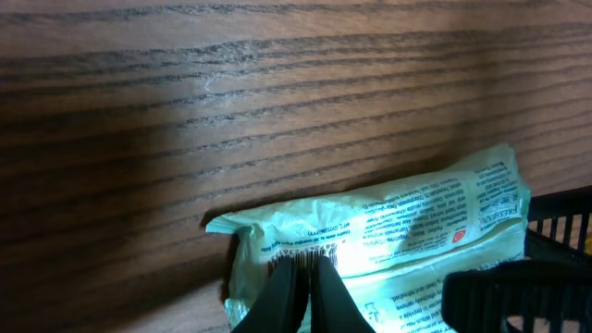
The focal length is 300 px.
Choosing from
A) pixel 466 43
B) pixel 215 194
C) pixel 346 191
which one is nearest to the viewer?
pixel 215 194

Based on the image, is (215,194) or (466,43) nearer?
(215,194)

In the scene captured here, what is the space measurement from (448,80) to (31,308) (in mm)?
168

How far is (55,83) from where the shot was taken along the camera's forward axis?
0.074m

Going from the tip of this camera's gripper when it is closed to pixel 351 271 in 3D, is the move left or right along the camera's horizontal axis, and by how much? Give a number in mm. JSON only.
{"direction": "right", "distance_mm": 19}

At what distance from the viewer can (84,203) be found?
7.9 cm

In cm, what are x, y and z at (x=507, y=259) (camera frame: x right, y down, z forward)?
(8.3, 3.6, 11.8)

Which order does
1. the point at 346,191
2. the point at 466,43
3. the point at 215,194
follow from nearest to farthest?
the point at 215,194 → the point at 346,191 → the point at 466,43

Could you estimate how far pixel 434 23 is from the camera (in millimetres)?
128

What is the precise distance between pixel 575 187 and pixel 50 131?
0.941 feet

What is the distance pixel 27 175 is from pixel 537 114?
23.2cm

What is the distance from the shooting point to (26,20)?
0.070 metres

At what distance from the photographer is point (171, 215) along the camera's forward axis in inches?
3.53

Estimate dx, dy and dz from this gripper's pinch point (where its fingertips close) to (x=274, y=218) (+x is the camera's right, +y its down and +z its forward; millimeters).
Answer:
(-6, -18, -2)

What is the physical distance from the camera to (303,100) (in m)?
0.105

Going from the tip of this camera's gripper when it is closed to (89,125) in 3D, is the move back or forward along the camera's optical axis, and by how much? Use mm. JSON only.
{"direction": "back", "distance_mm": 17}

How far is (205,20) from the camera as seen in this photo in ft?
0.288

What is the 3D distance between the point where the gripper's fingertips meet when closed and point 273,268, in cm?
0.9

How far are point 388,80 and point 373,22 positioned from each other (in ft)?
0.074

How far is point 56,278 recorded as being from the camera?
3.10 inches

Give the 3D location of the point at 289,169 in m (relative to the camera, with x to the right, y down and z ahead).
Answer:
(-0.003, 0.001, 0.106)

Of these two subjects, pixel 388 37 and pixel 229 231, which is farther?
pixel 388 37

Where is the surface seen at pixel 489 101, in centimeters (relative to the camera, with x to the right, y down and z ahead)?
(9.8, -3.4, 15.2)

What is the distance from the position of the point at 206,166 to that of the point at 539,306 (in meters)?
0.097

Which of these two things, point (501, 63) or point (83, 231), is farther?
point (501, 63)

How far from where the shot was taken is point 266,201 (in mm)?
103

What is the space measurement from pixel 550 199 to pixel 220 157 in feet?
0.466
